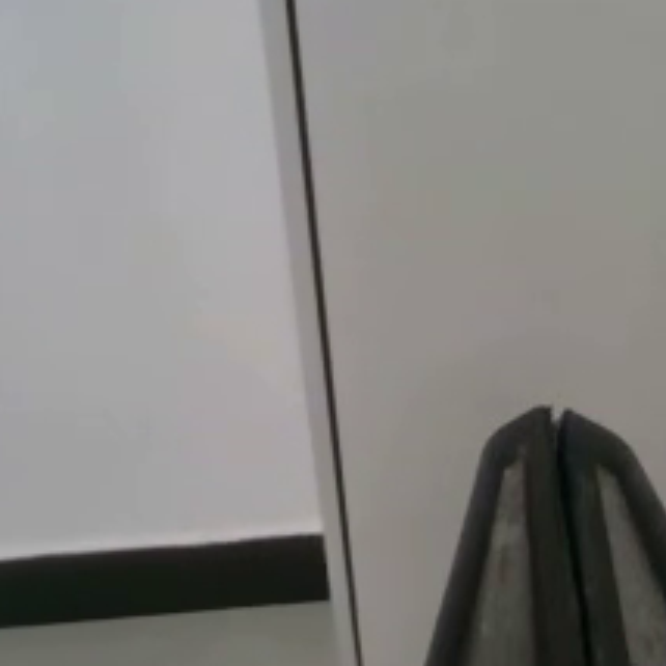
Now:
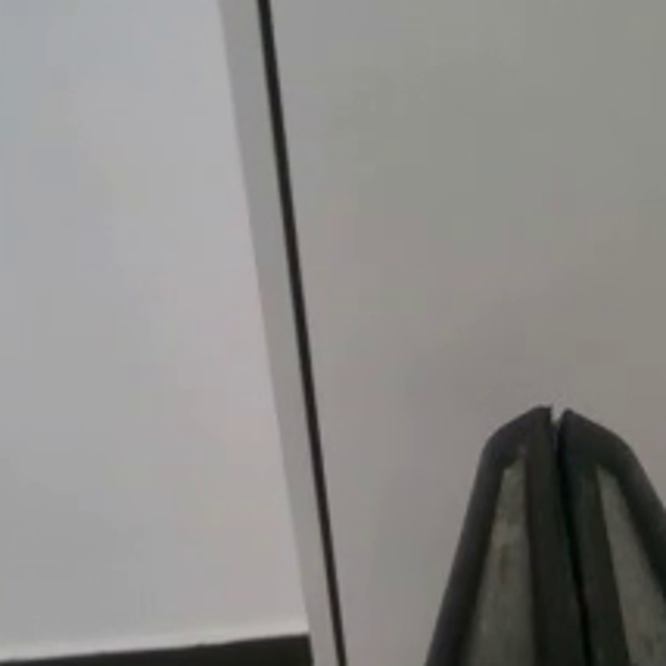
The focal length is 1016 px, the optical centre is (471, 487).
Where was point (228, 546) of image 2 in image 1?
[243, 449]
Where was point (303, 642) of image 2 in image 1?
[309, 541]
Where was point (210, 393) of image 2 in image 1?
[229, 307]
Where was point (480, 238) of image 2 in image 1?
[454, 104]
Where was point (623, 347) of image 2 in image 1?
[563, 196]
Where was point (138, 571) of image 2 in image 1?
[164, 472]
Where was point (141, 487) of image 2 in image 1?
[168, 392]
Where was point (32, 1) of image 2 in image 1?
out of view
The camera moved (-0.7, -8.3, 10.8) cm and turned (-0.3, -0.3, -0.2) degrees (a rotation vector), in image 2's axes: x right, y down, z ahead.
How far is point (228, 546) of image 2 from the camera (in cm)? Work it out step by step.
Same point in image 1: (243, 449)
Lens distortion: small
Without the rotation = (243, 449) rotated by (0.3, 0.3, 0.2) degrees = (249, 443)
Disparity in y = 443 - 546 = -103 px
Pixels from centre = 443 - 487 = -44 px
Depth = (focal length × move down - pixels from centre × move ahead) / disparity = (1016 × (-8.3) - (-44) × 10.8) / (-103) = (-8432.8 - (-475.2)) / (-103) = -7957.6 / (-103) = 77.3 cm
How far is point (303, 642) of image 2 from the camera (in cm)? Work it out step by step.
Same point in image 1: (309, 541)
Lens distortion: small
Without the rotation = (309, 541) rotated by (0.3, 0.3, 0.2) degrees = (314, 535)
Disparity in y = 535 - 642 = -107 px
Pixels from centre = 535 - 487 = 48 px
Depth = (focal length × move down - pixels from centre × move ahead) / disparity = (1016 × (-8.3) - 48 × 10.8) / (-107) = (-8432.8 - 518.4) / (-107) = -8951.2 / (-107) = 83.7 cm
